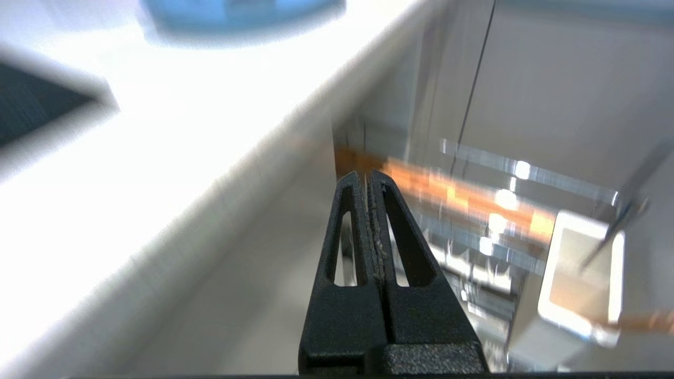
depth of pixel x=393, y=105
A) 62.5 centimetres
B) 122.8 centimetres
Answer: A
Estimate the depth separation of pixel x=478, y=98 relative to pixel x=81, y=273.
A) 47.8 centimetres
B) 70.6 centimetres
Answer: A
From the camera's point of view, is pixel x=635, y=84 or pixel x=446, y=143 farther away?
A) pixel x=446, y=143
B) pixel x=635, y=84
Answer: A
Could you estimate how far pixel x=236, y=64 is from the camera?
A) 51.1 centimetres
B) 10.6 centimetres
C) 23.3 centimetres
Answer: C
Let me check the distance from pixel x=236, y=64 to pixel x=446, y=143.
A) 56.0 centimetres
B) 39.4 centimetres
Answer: A
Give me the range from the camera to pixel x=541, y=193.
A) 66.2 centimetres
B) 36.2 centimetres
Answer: A
